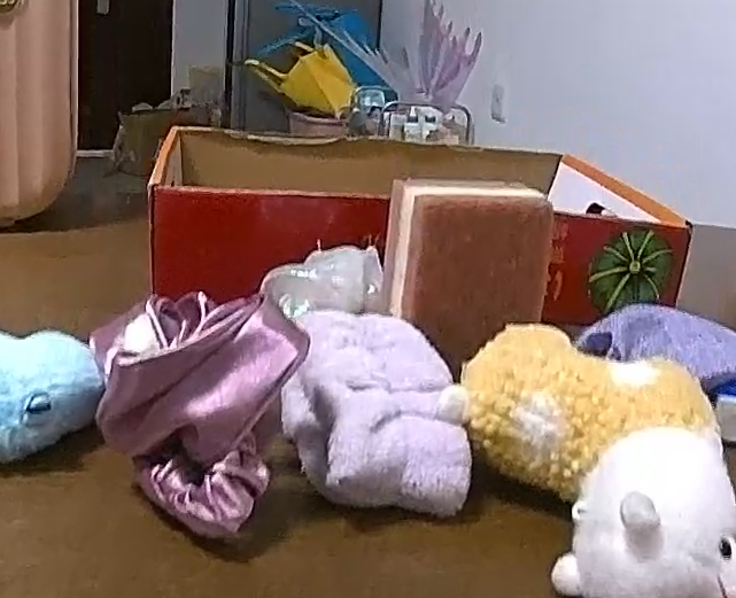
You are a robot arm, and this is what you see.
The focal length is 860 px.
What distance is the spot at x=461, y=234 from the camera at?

around 371 millimetres

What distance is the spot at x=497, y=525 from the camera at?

around 308 millimetres

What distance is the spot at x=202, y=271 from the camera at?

around 477 millimetres

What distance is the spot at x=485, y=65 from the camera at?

around 2193 millimetres

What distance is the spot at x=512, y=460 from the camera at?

around 312 millimetres

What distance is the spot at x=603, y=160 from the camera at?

around 1619 millimetres

